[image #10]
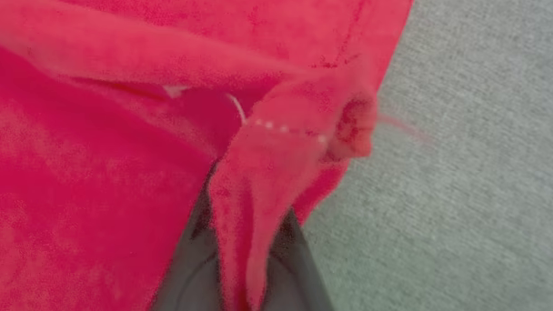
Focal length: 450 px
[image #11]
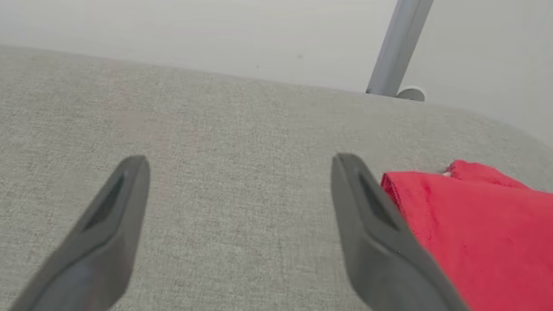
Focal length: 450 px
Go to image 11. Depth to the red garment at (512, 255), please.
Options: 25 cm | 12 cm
25 cm

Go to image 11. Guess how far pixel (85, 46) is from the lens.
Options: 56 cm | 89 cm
56 cm

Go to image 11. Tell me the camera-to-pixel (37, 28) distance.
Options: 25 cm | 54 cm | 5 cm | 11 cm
54 cm

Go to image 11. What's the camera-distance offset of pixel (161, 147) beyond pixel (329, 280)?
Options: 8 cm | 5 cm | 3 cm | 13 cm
5 cm

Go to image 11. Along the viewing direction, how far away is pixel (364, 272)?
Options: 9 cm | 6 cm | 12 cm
9 cm

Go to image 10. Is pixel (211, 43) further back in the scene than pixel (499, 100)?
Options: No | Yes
No

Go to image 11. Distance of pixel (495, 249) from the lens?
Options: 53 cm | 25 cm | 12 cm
25 cm

